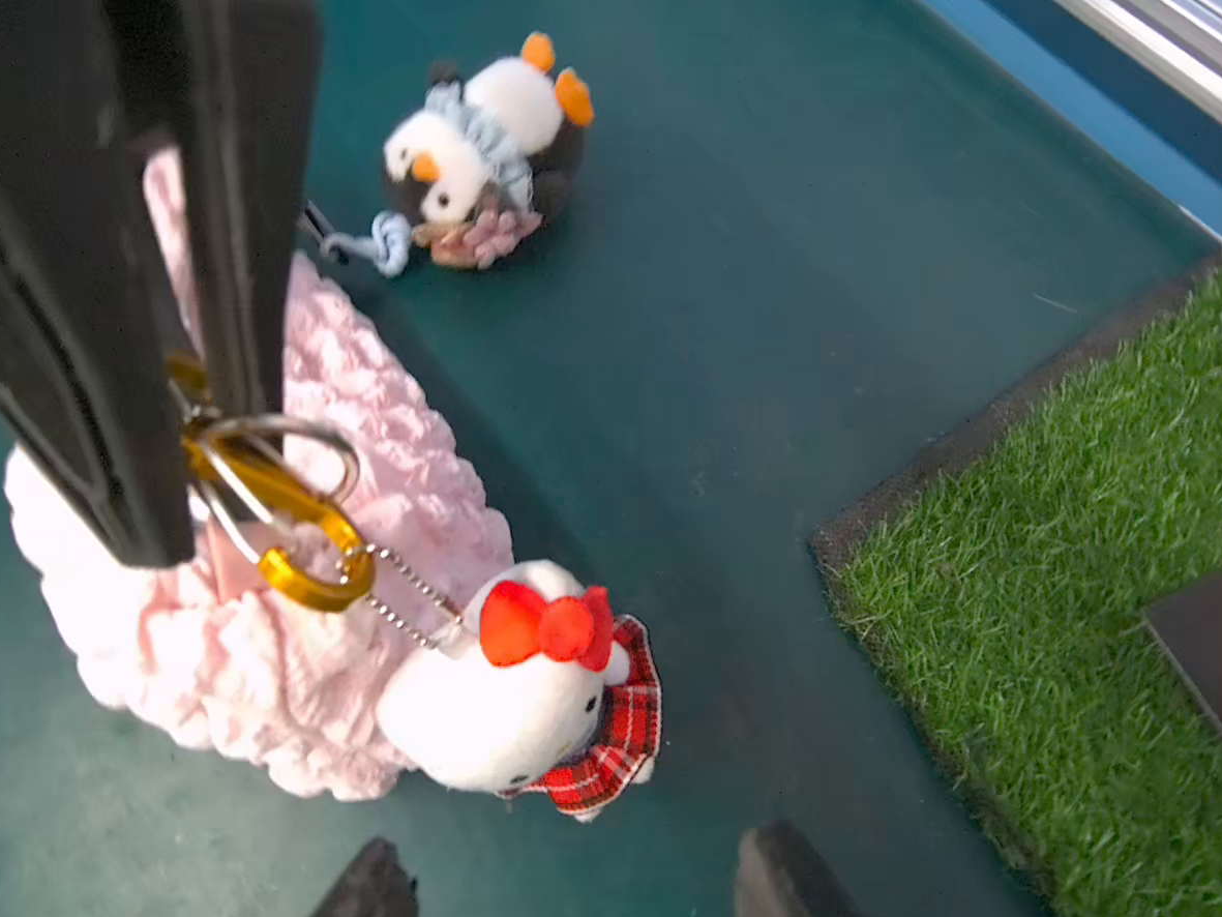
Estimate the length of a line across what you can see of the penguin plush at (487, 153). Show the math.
Real size ≈ 12.1 cm
Opposite edges: (430, 250), (552, 46)
Apparent size = √((552 - 430)² + (250 - 46)²) = 238 px
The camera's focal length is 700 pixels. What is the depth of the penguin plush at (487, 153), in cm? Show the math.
Distance from the camera = focal length · real size / apparent size = 700 · 12.1 / 238 = 35.6 cm
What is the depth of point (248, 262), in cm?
11.1
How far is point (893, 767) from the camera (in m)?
0.29
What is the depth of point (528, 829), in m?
0.27
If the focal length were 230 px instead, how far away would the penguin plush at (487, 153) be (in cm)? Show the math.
Distance from the camera = focal length · real size / apparent size = 230 · 12.1 / 238 = 11.7 cm
